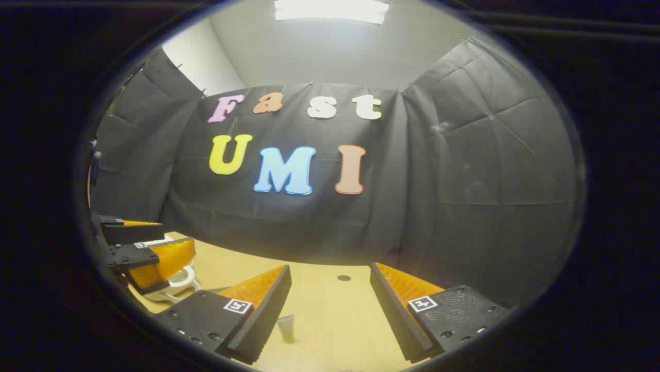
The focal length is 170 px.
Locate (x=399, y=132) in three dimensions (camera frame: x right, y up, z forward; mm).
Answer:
(419, 458, 850)

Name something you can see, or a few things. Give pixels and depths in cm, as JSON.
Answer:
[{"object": "small grey-green tube", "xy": [286, 327], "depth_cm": 27.7}, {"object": "table", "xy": [330, 300], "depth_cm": 44.4}]

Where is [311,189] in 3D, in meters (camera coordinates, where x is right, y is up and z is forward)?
(-0.080, 0.073, 0.835)

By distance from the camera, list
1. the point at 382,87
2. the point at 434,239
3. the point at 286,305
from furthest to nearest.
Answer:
the point at 382,87 → the point at 434,239 → the point at 286,305

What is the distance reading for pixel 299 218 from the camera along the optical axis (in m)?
0.822

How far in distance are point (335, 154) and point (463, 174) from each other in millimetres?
640

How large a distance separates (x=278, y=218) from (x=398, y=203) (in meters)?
0.618

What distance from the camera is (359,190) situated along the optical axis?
83.6cm

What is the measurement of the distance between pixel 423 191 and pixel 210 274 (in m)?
1.005

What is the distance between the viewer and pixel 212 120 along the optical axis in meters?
0.864

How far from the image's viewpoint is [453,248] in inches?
22.33

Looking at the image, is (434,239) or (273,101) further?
(273,101)

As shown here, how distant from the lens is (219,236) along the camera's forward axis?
0.803 metres

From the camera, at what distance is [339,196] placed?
83.3 centimetres

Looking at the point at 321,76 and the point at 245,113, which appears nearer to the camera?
the point at 245,113

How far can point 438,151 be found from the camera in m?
0.676

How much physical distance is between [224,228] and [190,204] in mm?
338

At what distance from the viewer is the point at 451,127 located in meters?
0.580
